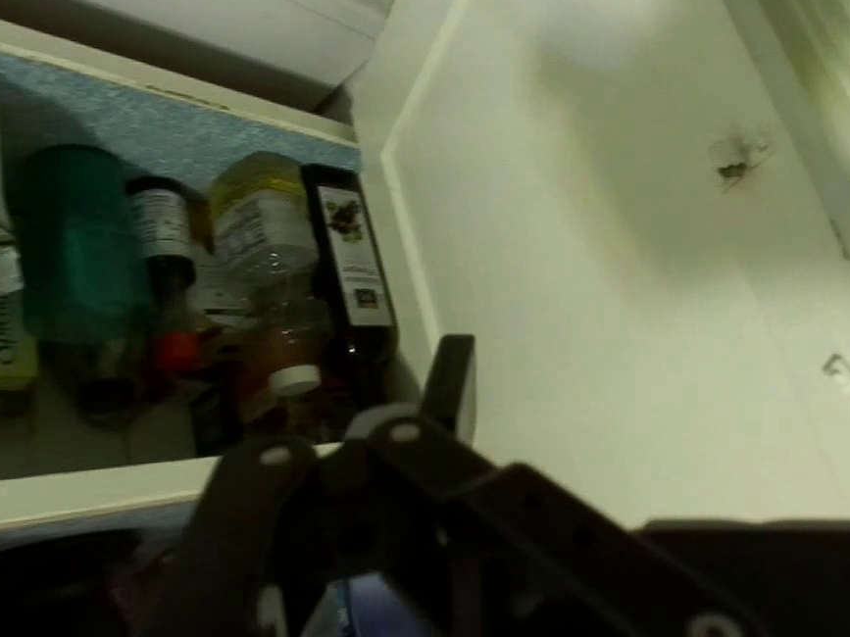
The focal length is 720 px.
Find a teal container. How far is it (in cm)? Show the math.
Pixel: (87, 292)
Edges: (61, 146), (94, 344)
Apparent size = sqrt((94 - 61)^2 + (344 - 146)^2) = 201 px
Actual size ≈ 16.3 cm
Distance = focal length * actual size / apparent size = 720 * 16.3 / 201 = 58.4 cm
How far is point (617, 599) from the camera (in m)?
0.073
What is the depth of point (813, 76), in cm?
46.4
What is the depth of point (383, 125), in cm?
63.3
